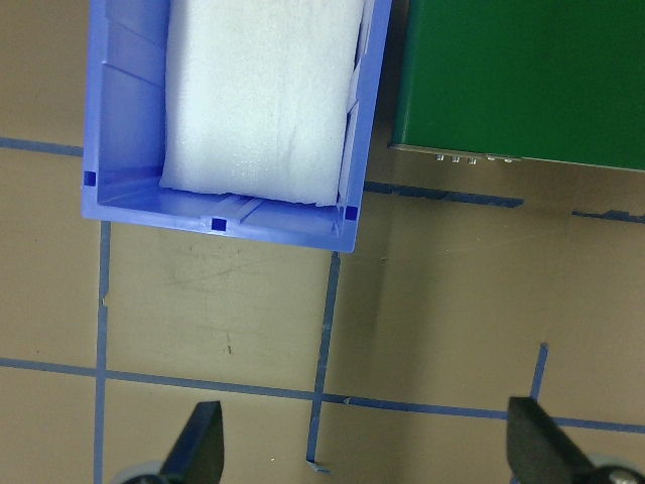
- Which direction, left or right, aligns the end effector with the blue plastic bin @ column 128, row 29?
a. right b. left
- b
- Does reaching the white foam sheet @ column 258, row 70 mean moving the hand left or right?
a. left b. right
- a
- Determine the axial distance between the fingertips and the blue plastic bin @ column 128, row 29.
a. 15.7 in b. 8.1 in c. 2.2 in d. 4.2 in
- b
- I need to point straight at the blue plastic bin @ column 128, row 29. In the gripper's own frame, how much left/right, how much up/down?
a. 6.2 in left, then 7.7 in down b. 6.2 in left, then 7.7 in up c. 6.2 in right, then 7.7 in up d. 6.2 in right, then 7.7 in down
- b
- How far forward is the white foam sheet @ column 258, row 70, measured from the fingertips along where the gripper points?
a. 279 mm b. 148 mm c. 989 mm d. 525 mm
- a
